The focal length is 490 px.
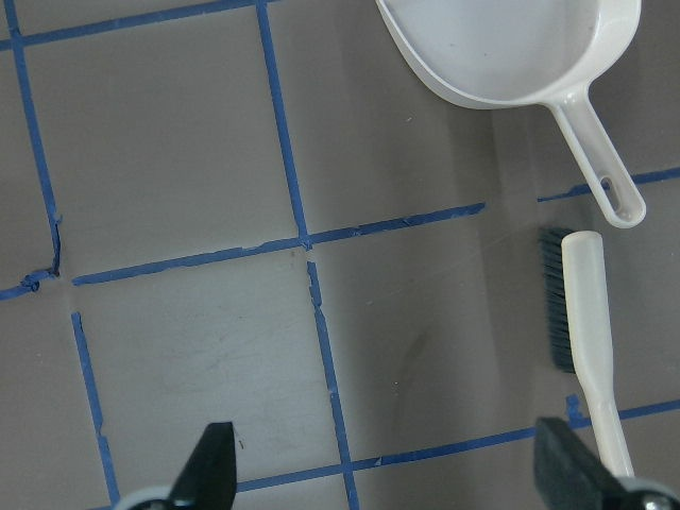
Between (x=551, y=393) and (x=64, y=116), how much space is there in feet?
1.845

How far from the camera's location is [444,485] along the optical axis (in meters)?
0.512

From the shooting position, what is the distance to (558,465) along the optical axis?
5.10 inches

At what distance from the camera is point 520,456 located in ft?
1.678

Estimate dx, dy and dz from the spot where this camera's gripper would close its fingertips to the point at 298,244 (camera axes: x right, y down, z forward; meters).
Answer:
(-0.057, -0.069, 0.333)

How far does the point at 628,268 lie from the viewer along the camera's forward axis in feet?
1.647

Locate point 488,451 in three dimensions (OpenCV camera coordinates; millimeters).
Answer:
(150, 201, 511)

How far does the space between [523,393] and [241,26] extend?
464 millimetres

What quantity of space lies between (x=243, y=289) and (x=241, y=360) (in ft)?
0.238

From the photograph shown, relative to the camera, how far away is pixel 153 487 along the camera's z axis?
503 millimetres

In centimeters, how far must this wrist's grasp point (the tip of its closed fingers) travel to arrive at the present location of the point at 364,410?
35.9

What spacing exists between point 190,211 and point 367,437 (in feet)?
0.952

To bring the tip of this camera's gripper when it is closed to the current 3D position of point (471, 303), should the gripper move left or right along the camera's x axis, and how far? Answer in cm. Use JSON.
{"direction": "right", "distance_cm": 11.8}

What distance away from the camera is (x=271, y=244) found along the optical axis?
1.616 feet

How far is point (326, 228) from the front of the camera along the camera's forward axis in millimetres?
493

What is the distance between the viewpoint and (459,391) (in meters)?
0.506

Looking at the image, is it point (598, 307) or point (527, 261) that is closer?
point (598, 307)

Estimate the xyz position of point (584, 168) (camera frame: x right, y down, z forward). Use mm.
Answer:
(205, -75, 417)

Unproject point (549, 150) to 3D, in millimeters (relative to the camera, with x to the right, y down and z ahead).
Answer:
(207, -107, 493)

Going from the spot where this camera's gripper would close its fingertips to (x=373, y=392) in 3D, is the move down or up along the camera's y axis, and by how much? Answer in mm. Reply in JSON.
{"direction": "down", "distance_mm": 81}

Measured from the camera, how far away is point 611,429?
17.56 inches

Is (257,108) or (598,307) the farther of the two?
(257,108)

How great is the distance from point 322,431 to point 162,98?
370 mm

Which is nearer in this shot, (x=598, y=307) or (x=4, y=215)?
(x=598, y=307)

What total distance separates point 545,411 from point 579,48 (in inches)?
14.47
